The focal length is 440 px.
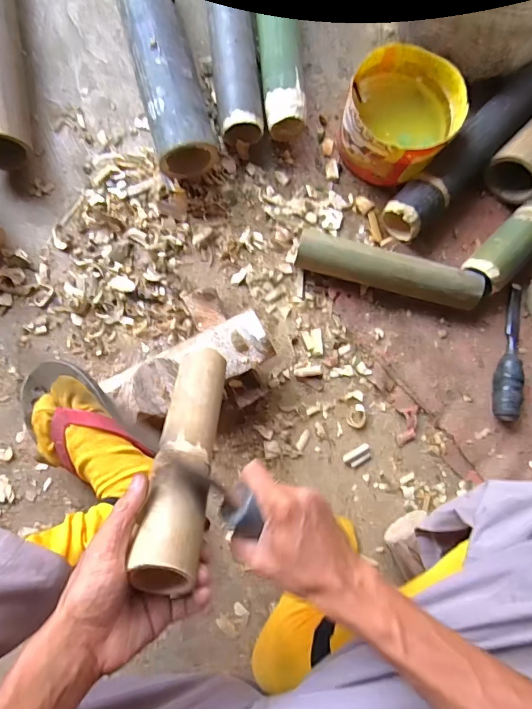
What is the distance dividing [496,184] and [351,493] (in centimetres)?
49.6

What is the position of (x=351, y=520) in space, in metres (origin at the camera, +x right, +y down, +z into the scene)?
(0.114, 0.222, 0.584)

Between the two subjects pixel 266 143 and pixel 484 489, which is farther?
pixel 266 143

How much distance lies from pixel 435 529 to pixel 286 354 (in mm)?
278

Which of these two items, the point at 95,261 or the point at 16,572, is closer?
the point at 16,572

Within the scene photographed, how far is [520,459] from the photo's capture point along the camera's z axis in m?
0.609

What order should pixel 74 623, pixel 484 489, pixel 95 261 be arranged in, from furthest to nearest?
pixel 95 261 > pixel 484 489 > pixel 74 623

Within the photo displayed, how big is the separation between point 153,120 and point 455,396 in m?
0.537

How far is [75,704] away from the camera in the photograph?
0.274m

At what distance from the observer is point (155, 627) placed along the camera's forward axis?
32.2 centimetres

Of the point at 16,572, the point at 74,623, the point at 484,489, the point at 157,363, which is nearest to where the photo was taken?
the point at 74,623

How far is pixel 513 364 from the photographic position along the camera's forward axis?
59.9 centimetres

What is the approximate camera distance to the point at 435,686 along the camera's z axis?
29.5 centimetres

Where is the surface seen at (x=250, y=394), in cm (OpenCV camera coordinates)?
(-2.0, 5.1, 55.7)

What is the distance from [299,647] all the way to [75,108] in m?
0.726

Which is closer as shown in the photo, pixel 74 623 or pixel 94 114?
pixel 74 623

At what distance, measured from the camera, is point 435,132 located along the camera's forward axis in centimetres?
62.5

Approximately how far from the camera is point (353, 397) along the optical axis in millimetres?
608

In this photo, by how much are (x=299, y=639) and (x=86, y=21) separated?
836 millimetres

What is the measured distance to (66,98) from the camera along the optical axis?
60.1 cm

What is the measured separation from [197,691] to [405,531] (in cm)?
29.2

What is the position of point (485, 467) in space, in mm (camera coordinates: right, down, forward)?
(304, 156, 607)

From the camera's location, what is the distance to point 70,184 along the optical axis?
593 mm
